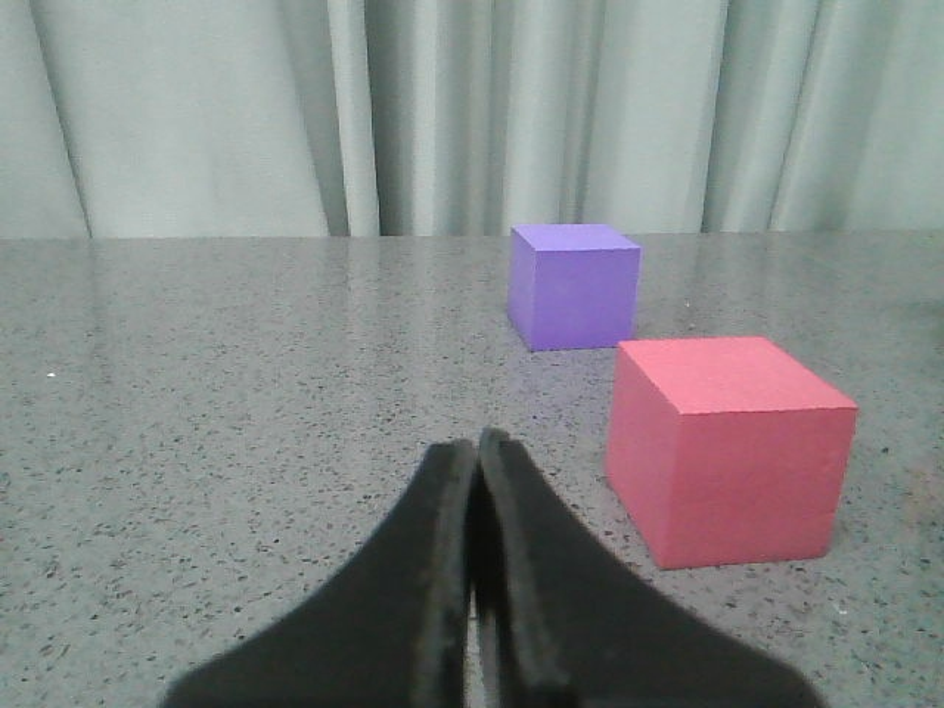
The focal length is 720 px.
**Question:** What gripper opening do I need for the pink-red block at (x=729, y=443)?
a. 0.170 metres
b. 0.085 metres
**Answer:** b. 0.085 metres

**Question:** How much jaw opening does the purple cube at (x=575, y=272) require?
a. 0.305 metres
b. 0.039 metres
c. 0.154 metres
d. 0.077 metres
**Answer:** d. 0.077 metres

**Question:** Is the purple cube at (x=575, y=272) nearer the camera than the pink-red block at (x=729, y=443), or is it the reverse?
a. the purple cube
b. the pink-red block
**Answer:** b. the pink-red block

